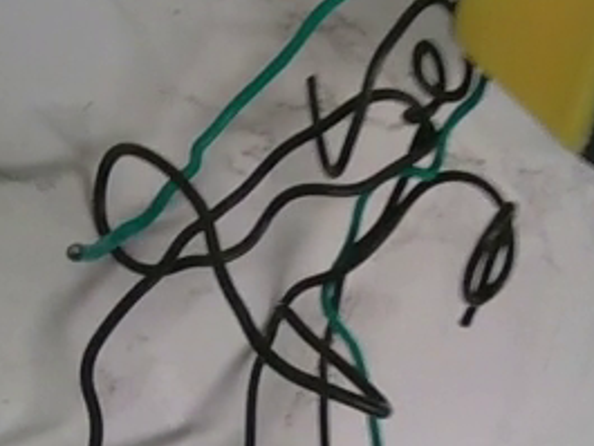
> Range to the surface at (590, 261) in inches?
12.8 inches
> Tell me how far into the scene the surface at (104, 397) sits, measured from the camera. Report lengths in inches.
7.3 inches
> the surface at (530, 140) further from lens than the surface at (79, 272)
Yep
